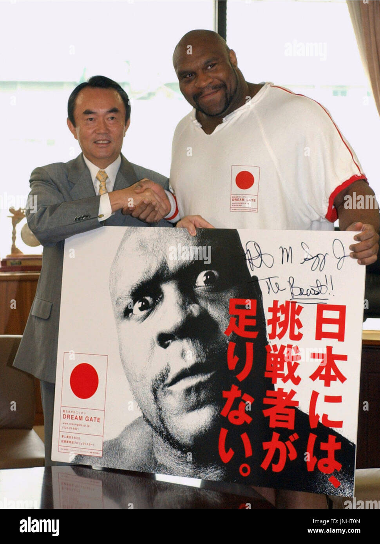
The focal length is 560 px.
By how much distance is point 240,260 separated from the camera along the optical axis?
4.28 feet

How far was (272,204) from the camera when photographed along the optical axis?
5.31ft

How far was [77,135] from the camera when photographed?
1.77 metres

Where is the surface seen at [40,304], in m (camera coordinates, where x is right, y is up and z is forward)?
(-0.44, -0.09, 1.64)

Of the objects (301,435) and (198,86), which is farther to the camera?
(198,86)

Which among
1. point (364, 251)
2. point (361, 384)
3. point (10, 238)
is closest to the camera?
point (364, 251)

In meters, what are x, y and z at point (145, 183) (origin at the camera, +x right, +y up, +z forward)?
(-0.13, 0.26, 1.65)

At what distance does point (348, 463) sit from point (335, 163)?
2.56ft

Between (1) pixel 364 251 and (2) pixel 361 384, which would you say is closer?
(1) pixel 364 251

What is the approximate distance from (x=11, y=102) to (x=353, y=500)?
12.0 ft

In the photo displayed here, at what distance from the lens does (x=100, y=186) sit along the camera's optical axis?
1730 millimetres

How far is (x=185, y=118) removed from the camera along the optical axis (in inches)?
73.4

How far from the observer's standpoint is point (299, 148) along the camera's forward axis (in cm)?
158

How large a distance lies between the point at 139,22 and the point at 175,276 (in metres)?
3.39

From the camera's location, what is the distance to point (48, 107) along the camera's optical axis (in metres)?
4.14

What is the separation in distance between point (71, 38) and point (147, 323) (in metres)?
3.40

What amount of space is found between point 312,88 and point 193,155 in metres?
2.84

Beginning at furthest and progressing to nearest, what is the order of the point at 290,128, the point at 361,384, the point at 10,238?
the point at 10,238
the point at 361,384
the point at 290,128

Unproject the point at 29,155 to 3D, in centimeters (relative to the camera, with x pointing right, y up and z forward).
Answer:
(-119, 86, 415)

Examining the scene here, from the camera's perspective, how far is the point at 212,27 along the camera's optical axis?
14.0 ft

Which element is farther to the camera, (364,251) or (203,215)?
(203,215)

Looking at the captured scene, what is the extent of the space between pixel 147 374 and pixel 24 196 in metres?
3.14

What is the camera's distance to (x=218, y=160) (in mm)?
1666
